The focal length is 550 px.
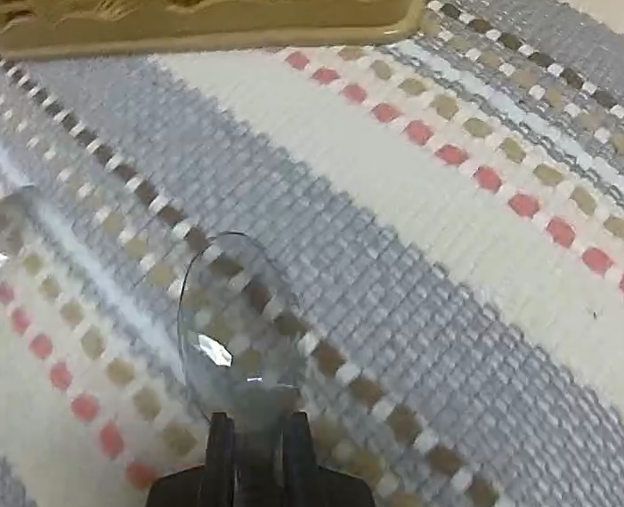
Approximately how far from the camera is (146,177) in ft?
0.56

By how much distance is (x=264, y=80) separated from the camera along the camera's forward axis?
0.18 m

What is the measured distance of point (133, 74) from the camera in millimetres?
193

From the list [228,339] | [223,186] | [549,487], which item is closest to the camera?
[549,487]

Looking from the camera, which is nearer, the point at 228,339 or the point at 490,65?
the point at 228,339

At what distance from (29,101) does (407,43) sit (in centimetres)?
14.9

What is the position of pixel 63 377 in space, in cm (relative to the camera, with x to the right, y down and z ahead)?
(-7.1, 3.5, 14.4)

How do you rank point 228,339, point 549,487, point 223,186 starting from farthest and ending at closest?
point 223,186, point 228,339, point 549,487

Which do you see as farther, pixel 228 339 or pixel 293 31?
pixel 293 31

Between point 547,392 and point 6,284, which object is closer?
point 547,392

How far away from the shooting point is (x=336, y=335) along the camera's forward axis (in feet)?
0.46

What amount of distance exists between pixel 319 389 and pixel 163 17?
14.0 cm

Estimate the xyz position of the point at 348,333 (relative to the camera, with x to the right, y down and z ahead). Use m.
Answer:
(0.009, 0.021, 0.140)

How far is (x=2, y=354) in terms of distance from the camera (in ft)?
0.49

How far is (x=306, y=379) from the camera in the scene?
136 mm

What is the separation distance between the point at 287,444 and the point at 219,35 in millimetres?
146

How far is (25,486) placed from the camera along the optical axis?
13.0cm

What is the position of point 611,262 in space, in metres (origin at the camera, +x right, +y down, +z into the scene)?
(0.085, 0.001, 0.138)

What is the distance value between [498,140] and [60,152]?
5.85 inches

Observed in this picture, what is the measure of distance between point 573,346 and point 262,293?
8.5cm

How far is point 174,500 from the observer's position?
0.291ft

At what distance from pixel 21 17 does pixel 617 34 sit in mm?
235

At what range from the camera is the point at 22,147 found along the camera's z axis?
18.6 centimetres
